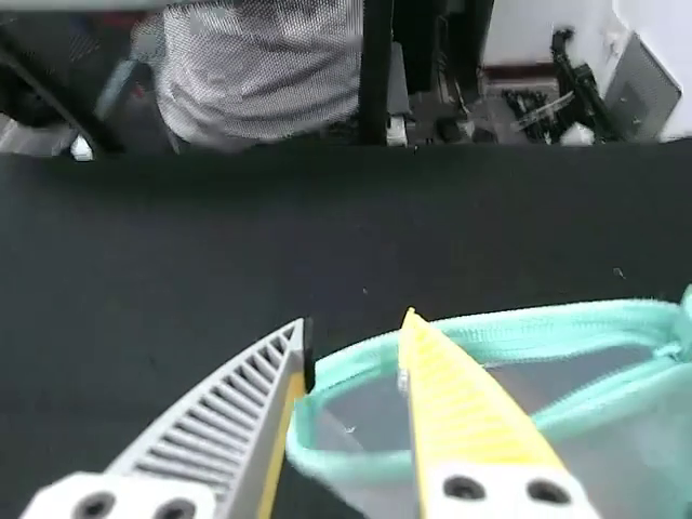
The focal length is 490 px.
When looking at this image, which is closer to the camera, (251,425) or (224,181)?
(251,425)

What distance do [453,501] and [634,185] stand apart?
53.5 centimetres

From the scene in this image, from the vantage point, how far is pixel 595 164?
1.742ft

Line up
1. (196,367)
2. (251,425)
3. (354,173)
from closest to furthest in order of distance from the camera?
(251,425) → (196,367) → (354,173)

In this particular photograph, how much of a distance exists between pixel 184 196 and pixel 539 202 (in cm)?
36.9

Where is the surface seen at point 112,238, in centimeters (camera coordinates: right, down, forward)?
(-22.0, -1.5, 49.1)

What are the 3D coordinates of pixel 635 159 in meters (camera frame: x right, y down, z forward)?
(0.325, -0.101, 0.533)

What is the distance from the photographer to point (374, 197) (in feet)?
1.69

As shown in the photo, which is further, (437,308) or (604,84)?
(604,84)

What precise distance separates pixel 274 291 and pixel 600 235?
12.27 inches

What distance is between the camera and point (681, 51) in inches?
45.11

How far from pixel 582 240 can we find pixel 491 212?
86mm

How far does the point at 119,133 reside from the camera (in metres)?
0.65

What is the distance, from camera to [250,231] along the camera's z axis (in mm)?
490

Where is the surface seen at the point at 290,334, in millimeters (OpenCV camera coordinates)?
(-11, 21, 126)

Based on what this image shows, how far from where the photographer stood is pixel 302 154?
0.56m

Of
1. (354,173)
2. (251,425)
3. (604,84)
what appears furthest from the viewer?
(604,84)

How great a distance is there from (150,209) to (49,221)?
0.10 meters

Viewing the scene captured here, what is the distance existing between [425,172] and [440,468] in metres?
0.48

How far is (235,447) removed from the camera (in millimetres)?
87

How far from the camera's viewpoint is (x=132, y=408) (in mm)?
371

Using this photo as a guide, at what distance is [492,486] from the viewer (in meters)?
0.07

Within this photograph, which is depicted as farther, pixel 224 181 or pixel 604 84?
pixel 604 84
